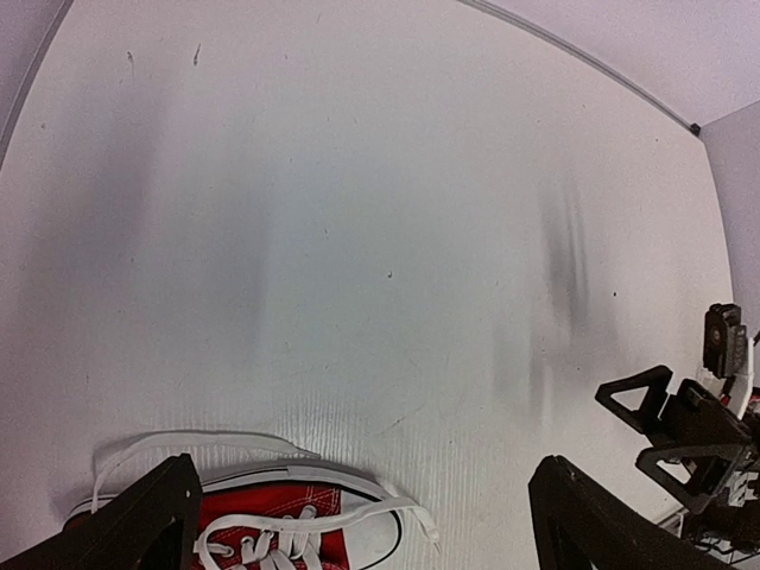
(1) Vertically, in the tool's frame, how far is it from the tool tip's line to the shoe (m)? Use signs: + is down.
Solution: +0.159
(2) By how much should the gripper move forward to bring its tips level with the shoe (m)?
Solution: 0.082
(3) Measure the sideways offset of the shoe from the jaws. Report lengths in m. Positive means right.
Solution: -0.051
